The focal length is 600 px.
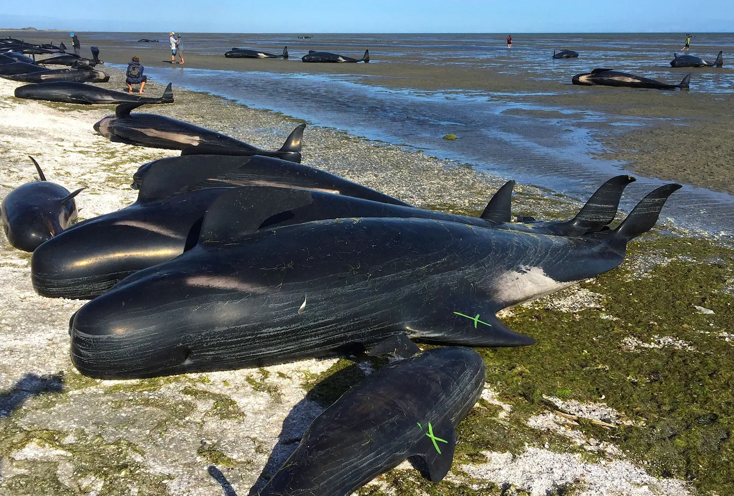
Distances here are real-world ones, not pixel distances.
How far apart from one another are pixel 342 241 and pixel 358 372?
0.92 m

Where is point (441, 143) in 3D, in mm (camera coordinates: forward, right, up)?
(12898, 1596, 2248)

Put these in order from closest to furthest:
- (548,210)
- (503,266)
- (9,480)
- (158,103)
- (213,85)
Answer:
(9,480)
(503,266)
(548,210)
(158,103)
(213,85)

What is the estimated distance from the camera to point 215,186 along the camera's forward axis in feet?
18.3

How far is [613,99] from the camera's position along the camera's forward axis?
70.3 feet

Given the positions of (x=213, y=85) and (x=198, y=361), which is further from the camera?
(x=213, y=85)

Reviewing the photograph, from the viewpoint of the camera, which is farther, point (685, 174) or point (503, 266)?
point (685, 174)

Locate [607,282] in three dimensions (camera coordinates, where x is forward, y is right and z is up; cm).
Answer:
(570, 229, -32)

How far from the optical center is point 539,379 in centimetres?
407

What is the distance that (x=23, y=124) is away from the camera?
39.3 feet

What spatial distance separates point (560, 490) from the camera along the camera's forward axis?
305cm

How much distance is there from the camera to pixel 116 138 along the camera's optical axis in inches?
434

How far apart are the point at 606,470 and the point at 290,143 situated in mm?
6827

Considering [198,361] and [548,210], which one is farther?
[548,210]

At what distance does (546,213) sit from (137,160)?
21.1 ft

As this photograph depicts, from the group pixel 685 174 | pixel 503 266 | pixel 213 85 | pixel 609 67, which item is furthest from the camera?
pixel 609 67

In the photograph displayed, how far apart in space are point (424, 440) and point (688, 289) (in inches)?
145

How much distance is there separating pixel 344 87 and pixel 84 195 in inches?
721

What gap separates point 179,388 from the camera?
3.77 meters

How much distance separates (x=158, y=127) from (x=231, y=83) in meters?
16.0

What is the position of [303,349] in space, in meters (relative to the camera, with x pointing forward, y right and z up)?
(3.93, -0.42, -0.67)

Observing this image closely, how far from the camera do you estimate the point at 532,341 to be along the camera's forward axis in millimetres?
4414

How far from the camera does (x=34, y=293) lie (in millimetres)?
4836
